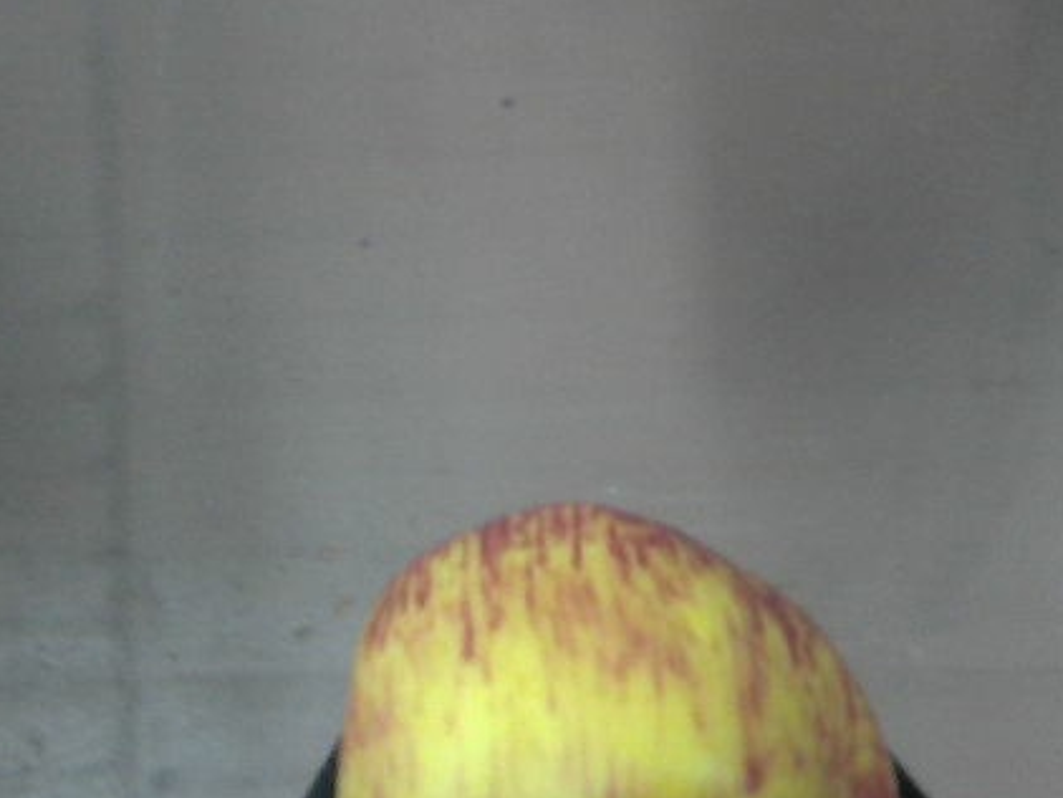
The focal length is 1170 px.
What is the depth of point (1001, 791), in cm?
29.7
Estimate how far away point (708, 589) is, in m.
0.117
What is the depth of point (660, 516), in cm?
29.1
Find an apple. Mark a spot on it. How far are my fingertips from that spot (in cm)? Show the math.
Where the fingertips would meet: pixel (597, 763), depth ≈ 16.0 cm
Apple: pixel (609, 741), depth ≈ 10.1 cm
Forward = object depth - fingertip depth = 10.1 - 16.0 = -5.9 cm
Right of the fingertips ≈ -0.3 cm
Down from the fingertips ≈ -2.3 cm
Distance = sqrt(forward^2 + right^2 + down^2) = sqrt((-5.9)^2 + (-0.3)^2 + (-2.3)^2) = 6.3 cm
